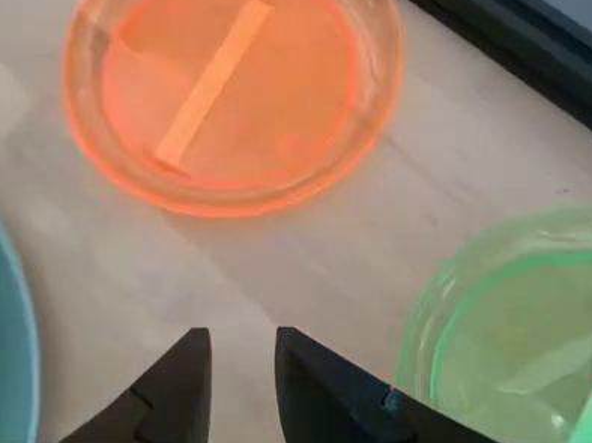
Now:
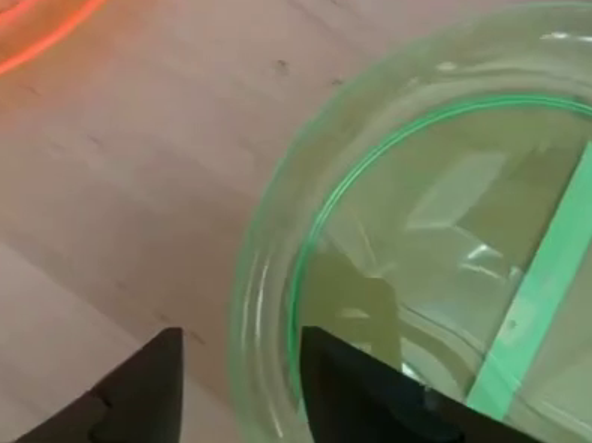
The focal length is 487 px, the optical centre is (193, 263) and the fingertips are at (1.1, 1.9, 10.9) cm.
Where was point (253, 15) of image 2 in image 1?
[417, 191]
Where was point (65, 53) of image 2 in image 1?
[307, 203]
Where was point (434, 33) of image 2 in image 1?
[534, 213]
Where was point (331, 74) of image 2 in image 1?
[465, 228]
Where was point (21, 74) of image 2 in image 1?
[280, 212]
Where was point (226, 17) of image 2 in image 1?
[400, 191]
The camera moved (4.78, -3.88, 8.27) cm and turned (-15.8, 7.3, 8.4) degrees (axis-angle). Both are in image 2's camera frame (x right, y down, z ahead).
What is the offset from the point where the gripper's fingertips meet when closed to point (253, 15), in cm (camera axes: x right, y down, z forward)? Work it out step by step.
In image 1: (417, 191)
Lens distortion: small
Without the rotation = (417, 191) rotated by (15.8, -7.3, -8.4) degrees = (339, 22)
Disparity in x = 339 - 253 = 86 px
Pixels from centre = 339 - 193 = 146 px
Depth = (focal length * move right - pixels from centre * move ahead) / disparity = (487 * 4.78 - 146 * 8.27) / 86 = (2327.86 - 1207.42) / 86 = 1120.44 / 86 = 13.0 cm
Right of the camera = (x - centre x) * depth / focal length = (253 - 193) * 13.0 / 487 = 1.6 cm
Down from the camera = (y - centre y) * depth / focal length = (15 - 263) * 13.0 / 487 = -6.6 cm
From the fingertips = (right, down, depth) - fingertips = (1.6, -6.6, 13.0) - (1.1, 1.9, 10.9) = (0.5, -8.5, 2.1) cm
Between the fingers? no
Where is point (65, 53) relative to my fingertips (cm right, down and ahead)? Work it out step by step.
In image 1: (307, 203)
Lens distortion: small
Without the rotation = (307, 203) rotated by (15.8, -7.3, -8.4) degrees = (229, 48)
Disparity in x = 229 - 65 = 164 px
Pixels from centre = 229 - 193 = 36 px
Depth = (focal length * move right - pixels from centre * move ahead) / disparity = (487 * 4.78 - 36 * 8.27) / 164 = (2327.86 - 297.72) / 164 = 2030.14 / 164 = 12.4 cm
Right of the camera = (x - centre x) * depth / focal length = (65 - 193) * 12.4 / 487 = -3.3 cm
Down from the camera = (y - centre y) * depth / focal length = (53 - 263) * 12.4 / 487 = -5.3 cm
From the fingertips = (right, down, depth) - fingertips = (-3.3, -5.3, 12.4) - (1.1, 1.9, 10.9) = (-4.4, -7.2, 1.5) cm
Between the fingers? no
